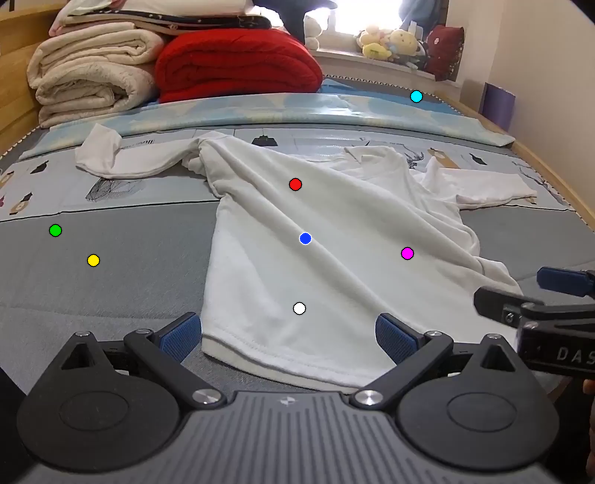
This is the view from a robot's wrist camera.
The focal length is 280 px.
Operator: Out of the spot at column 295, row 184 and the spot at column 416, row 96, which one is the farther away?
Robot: the spot at column 416, row 96
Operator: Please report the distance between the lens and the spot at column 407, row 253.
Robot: about 33.5 cm
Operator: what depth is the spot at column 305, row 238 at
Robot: about 33.8 cm
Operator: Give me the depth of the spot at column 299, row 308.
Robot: about 26.9 cm
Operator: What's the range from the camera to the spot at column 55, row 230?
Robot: about 32.7 cm
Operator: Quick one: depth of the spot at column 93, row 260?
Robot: about 29.4 cm
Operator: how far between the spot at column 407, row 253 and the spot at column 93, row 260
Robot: about 40.9 cm
